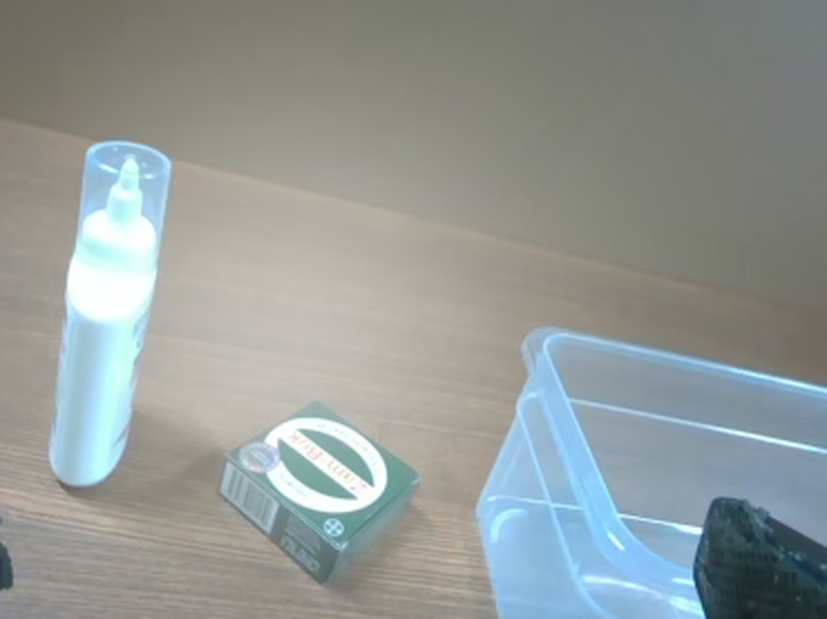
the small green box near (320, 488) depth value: 12 inches.
